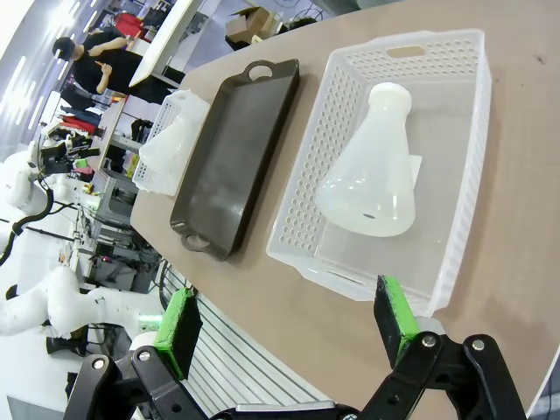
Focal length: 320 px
Estimate the camera's range to point (217, 42). Measure in millimeters. Digits only. 3528
How far off is point (391, 235) from whoever took this picture in millimeters? Digits only. 315
Could you check which is nearer to the camera, the dark brown tray located at (232, 149) or point (34, 271)? dark brown tray located at (232, 149)
does the camera sit more than 1000 mm from point (200, 360)
Return a boolean. false
